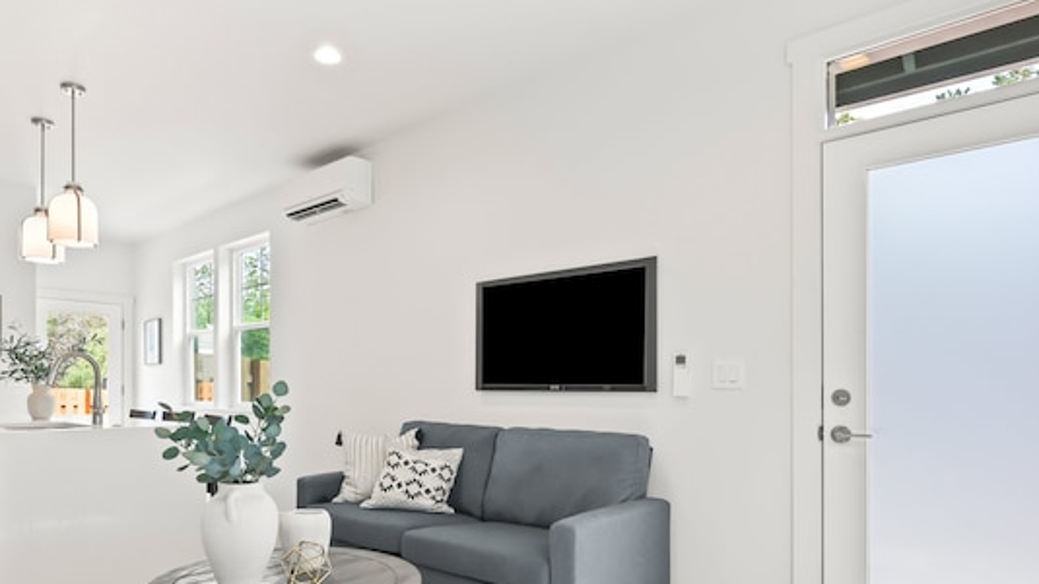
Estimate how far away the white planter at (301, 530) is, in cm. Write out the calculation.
Opposite edges: (278, 531), (332, 531)
Actual size across the line of sight: about 16.6 cm
Size in pixels = 332 - 278 = 54 px
Focal length: about 680 px
Depth = focal length * actual size / size in pixels = 680 * 16.6 / 54 = 209.0 cm
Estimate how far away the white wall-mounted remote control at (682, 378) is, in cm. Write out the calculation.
Opposite edges: (681, 353), (681, 398)
Actual size across the line of sight: about 19.8 cm
Size in pixels = 398 - 353 = 45 px
Depth = focal length * actual size / size in pixels = 680 * 19.8 / 45 = 299.2 cm
